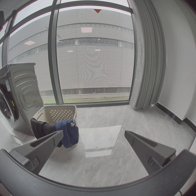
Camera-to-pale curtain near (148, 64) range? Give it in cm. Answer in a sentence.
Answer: Along the camera's viewing axis, the pale curtain near (148, 64) is 87 cm out.
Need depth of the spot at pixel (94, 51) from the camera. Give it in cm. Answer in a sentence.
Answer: From where the picture was taken, the spot at pixel (94, 51) is about 97 cm away.
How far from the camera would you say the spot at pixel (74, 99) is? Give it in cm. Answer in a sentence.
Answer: From where the picture was taken, the spot at pixel (74, 99) is about 125 cm away.
